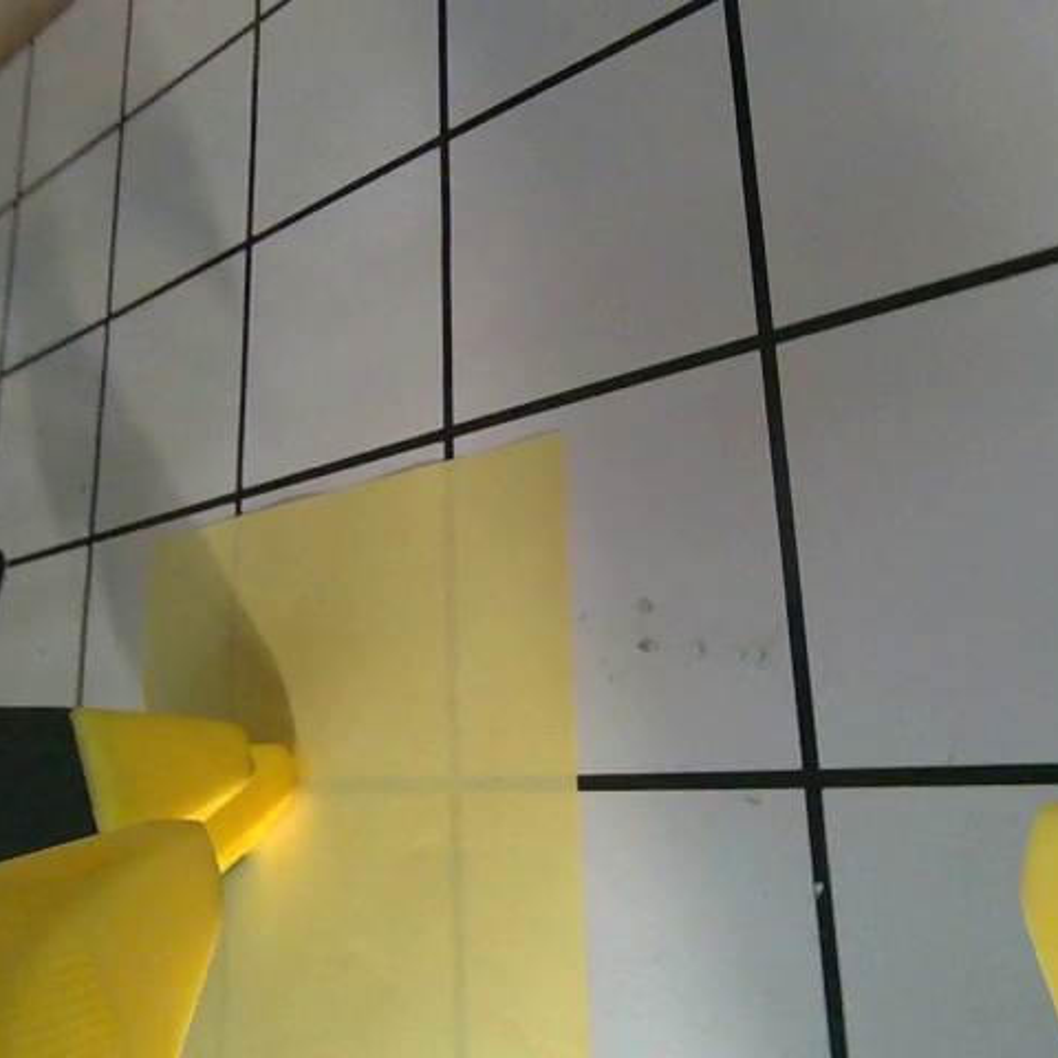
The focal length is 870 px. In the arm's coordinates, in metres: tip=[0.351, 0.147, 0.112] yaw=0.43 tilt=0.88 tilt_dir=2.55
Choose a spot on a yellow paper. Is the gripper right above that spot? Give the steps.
Yellow paper: at (378, 627)
Going straight down, the gripper lands at: (883, 810)
Gap right in the picture ≈ -0.145 m
Gap up in the picture ≈ 0.051 m
Picture right, in the arm's axes = (cos(yaw), sin(yaw)) = (cos(0.43), sin(0.43)) = (0.909, 0.417)
Picture up, in the arm's axes = (-sin(yaw), cos(yaw)) = (-0.417, 0.909)
Move = gap right × picture right + gap up × picture up = -0.145 × (0.909, 0.417) + 0.051 × (-0.417, 0.909) = (-0.153, -0.014) m
Goal = tip + move = (0.351, 0.147) + (-0.153, -0.014) = (0.198, 0.133) m
Length of the move = √((-0.153)² + (-0.014)²) = 0.154 m
Lined up (within 0.02 m)? 0.154 ≥ 0.02, so no
